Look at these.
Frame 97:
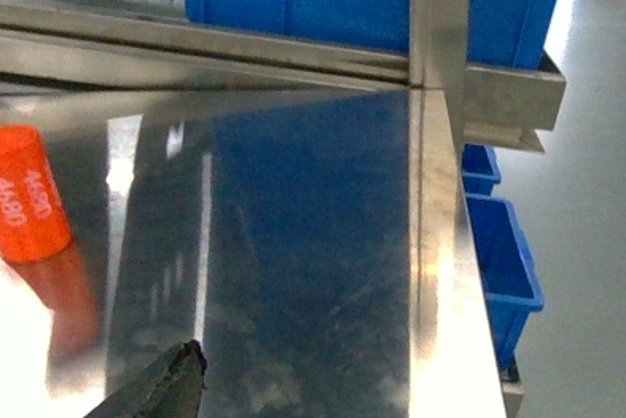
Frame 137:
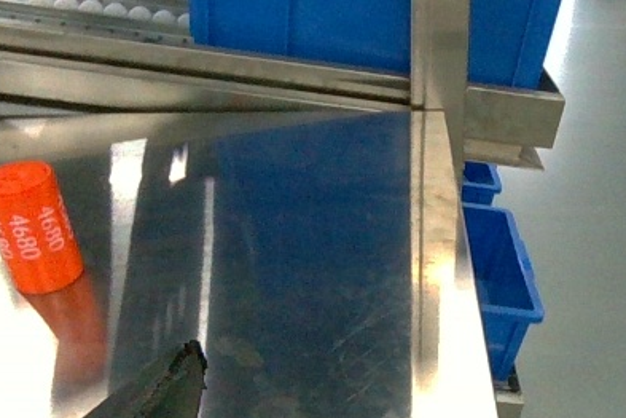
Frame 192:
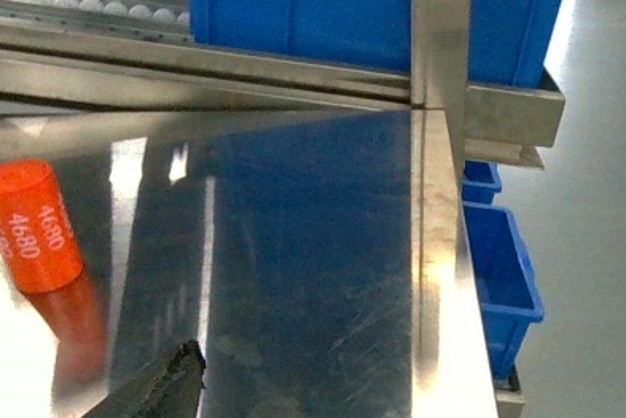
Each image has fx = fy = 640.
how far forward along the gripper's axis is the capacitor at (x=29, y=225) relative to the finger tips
About 28.2 cm
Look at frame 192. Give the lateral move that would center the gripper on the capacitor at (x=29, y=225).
26.1 cm left
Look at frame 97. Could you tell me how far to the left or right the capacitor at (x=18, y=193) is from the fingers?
26.1 cm left
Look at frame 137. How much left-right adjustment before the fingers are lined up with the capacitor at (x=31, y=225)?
26.0 cm left
